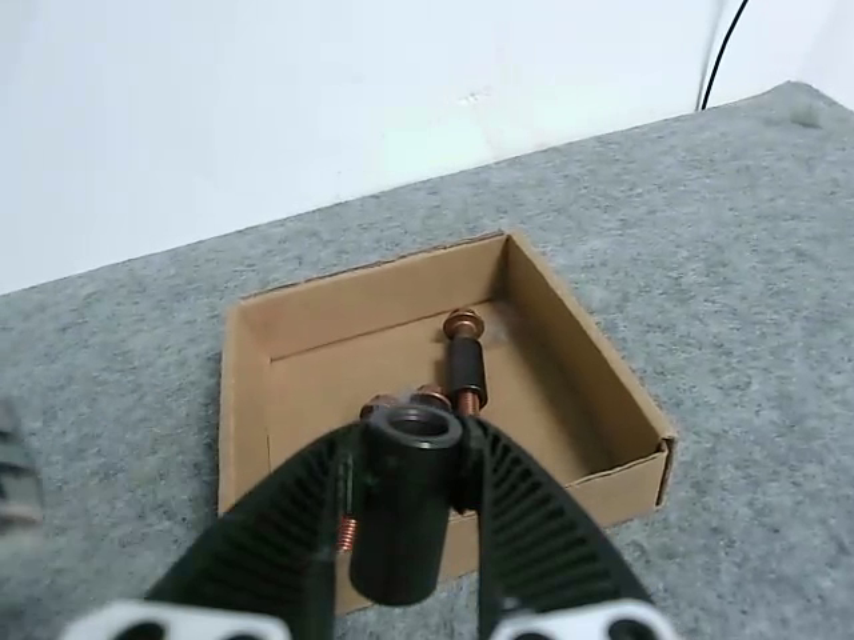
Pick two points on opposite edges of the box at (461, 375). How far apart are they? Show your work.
Physical span ~ 16.7 cm
Edge pixels: (223, 367), (638, 382)
Apparent span = sqrt((638 - 223)**2 + (382 - 367)**2) = 415 px
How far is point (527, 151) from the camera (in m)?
0.49
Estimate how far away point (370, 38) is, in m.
0.40
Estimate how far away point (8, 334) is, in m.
0.37
